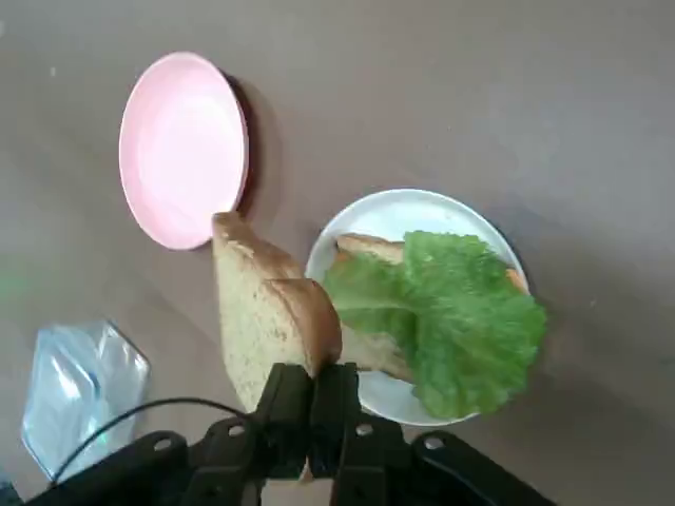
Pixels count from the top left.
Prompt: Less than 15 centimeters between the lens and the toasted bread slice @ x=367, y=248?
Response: No.

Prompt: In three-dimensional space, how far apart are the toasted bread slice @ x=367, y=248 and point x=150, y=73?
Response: 32 centimeters.

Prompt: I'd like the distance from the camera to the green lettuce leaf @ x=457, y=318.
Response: 27 centimeters.

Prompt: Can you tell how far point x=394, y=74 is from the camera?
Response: 32 centimeters.

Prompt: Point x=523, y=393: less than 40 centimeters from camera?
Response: Yes.

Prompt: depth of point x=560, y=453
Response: 29 centimeters.

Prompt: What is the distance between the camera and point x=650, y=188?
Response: 25 centimeters.

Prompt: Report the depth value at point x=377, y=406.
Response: 34 centimeters.

